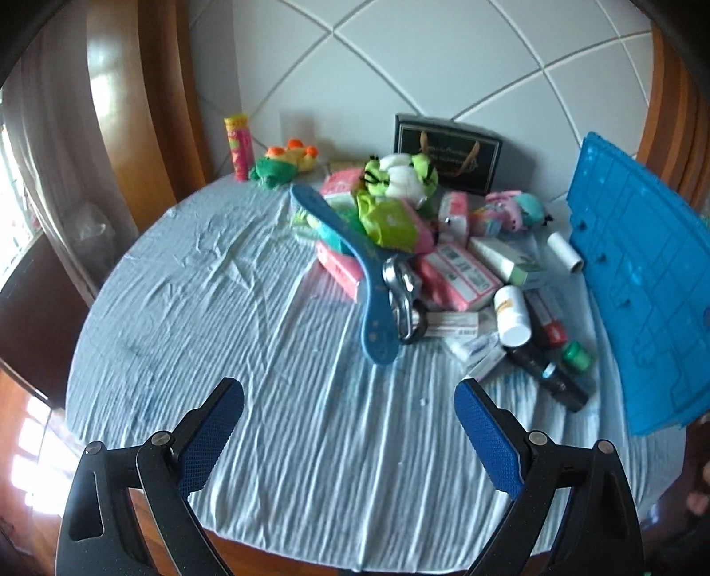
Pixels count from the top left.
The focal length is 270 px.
Seen from the camera, point (121, 246) lies at a depth of 101.7 cm.
Going straight from point (379, 258) to point (397, 448) covers 23.7 cm.
The z-distance from the camera to point (379, 258) is 35.7 cm.
